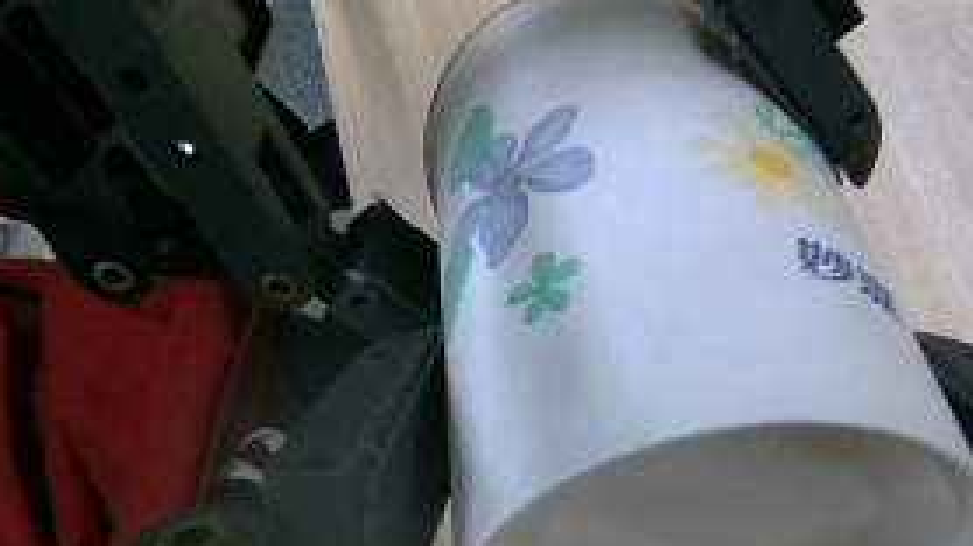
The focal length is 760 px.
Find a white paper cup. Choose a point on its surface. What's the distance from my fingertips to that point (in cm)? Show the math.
Where the fingertips would meet: at (660, 379), depth ≈ 11.2 cm
White paper cup: at (729, 512), depth ≈ 6.3 cm
Forward = object depth - fingertip depth = 6.3 - 11.2 = -4.9 cm
Right of the fingertips ≈ 0.2 cm
Down from the fingertips ≈ 0.8 cm
Total distance = √(forward² + right² + down²) = √((-4.9)² + 0.2² + 0.8²) = 5.0 cm
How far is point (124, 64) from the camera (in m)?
0.087
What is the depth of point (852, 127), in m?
0.103
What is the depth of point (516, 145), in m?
0.083
